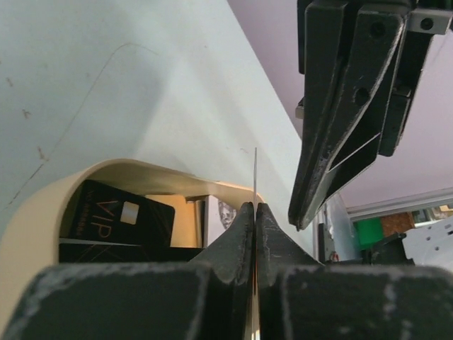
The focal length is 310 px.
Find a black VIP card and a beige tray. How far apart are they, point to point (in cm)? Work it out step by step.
Black VIP card: pixel (118, 217), depth: about 15.3 cm
Beige tray: pixel (28, 254), depth: about 10.4 cm
Gap in the image plane: about 1.0 cm
Depth gap = 15.3 - 10.4 = 4.9 cm
Straight-line distance = sqrt(gap in the image plane^2 + depth gap^2) = sqrt(1.0^2 + 4.9^2) = 5.0 cm
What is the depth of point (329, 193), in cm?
19.6
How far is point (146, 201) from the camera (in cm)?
16.8
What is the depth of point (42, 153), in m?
0.14
